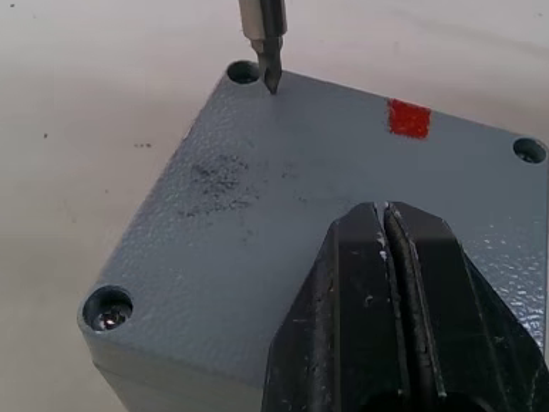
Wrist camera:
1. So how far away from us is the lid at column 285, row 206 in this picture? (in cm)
10.7 cm.
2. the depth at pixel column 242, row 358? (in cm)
8.9 cm.
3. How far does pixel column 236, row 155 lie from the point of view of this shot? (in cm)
11.3 cm.
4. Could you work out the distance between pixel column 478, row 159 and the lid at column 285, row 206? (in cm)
4.2 cm.
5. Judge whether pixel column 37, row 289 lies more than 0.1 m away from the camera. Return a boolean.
True
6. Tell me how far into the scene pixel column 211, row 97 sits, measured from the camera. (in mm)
122 mm.
